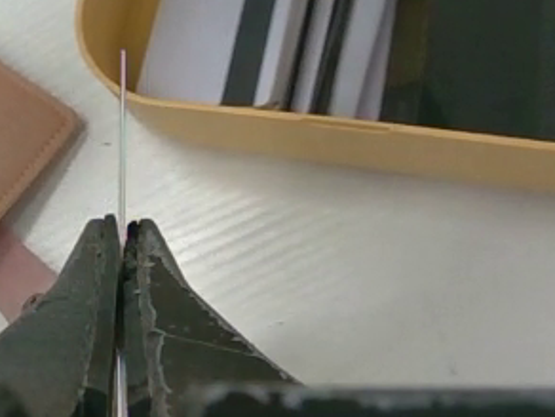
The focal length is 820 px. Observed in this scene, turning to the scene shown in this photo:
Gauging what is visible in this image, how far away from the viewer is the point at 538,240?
264 millimetres

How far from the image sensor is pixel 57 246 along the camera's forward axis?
287mm

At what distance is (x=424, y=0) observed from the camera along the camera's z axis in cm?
27.7

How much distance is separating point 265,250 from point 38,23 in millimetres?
133

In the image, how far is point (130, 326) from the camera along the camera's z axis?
0.094m

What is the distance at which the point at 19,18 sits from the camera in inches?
12.57

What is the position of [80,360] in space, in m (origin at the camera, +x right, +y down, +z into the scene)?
(-0.020, 0.015, 0.082)

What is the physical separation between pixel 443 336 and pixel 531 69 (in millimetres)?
87

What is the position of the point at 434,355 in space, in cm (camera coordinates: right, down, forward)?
(4.4, 4.3, 25.9)

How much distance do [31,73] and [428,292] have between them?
167 mm

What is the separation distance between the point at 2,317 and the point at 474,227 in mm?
159

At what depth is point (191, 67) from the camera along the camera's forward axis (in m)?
0.271

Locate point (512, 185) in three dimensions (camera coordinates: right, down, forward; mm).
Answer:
(70, -8, 270)

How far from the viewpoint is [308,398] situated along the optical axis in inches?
1.37

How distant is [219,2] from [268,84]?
4.1cm

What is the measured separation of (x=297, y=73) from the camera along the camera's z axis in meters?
0.263

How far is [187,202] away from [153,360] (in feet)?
0.668

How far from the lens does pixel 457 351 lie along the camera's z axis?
0.846 feet
